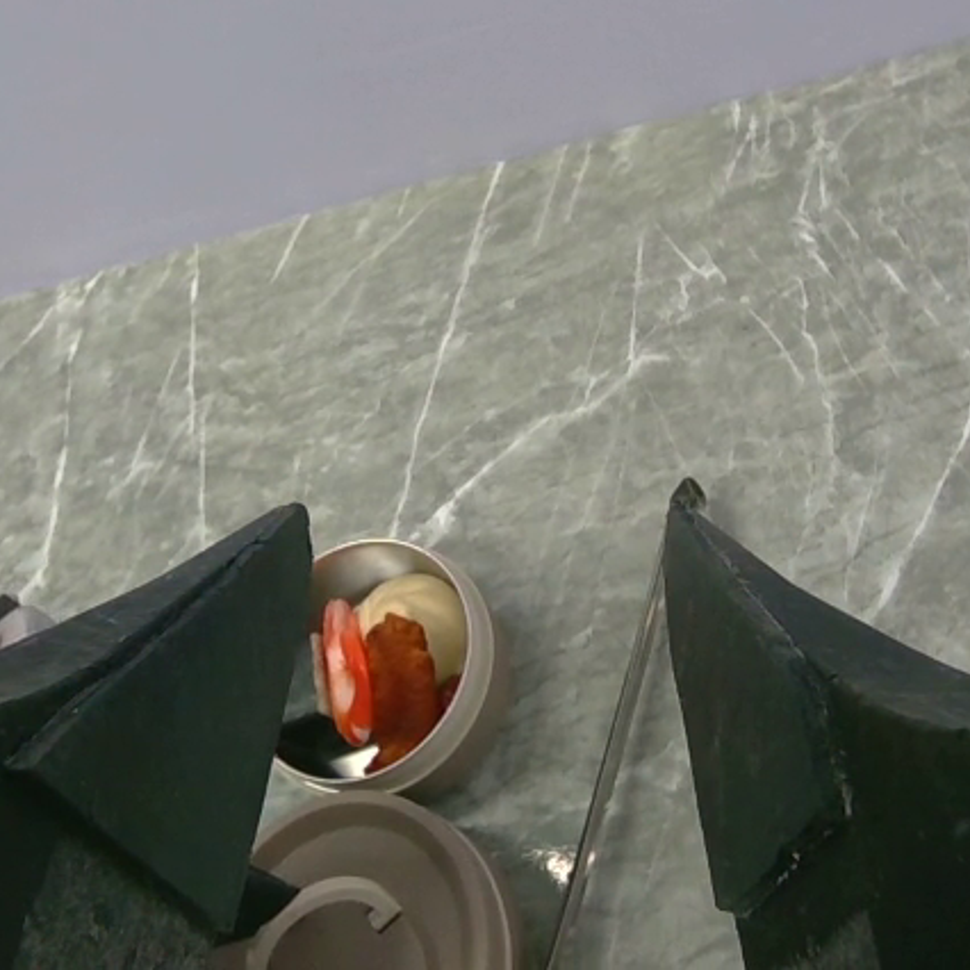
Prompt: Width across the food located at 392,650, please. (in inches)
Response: 2.6 in

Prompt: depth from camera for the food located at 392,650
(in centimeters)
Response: 38.3 cm

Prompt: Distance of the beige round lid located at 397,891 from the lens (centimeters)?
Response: 32.8 cm

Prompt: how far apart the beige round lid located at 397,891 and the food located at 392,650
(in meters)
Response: 0.094 m

